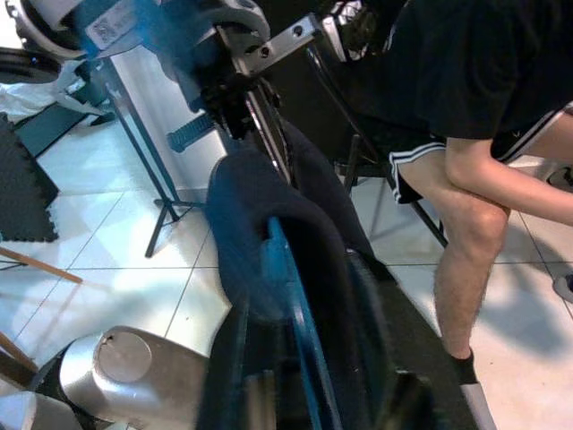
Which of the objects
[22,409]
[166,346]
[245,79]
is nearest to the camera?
[245,79]

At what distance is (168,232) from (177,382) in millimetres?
1135

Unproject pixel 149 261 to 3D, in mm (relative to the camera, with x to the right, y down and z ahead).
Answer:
(-506, 192, 1340)

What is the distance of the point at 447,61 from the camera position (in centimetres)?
55.6

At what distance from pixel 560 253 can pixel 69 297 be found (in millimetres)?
1591

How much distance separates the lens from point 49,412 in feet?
0.884

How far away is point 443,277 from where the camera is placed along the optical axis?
0.741 m

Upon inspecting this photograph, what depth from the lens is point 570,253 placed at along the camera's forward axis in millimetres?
1028

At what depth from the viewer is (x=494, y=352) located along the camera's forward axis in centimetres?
88.2

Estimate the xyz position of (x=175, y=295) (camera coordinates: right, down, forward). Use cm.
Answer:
(-36.2, 28.2, 119.0)

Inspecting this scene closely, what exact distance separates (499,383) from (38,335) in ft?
4.436

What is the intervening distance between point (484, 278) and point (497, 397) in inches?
12.90

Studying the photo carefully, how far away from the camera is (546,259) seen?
1.030 m

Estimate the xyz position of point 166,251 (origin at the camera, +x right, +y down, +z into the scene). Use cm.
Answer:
(-45.1, 15.8, 136.2)

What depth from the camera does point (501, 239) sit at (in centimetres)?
65.6

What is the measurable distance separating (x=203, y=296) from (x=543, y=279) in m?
0.987

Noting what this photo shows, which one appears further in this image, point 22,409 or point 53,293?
point 53,293

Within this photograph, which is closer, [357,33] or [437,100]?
[437,100]

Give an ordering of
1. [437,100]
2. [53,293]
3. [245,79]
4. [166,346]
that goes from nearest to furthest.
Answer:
[245,79], [166,346], [437,100], [53,293]

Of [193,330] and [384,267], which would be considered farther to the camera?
[193,330]

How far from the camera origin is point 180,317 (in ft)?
3.669

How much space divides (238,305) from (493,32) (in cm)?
55.9

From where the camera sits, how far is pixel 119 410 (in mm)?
322
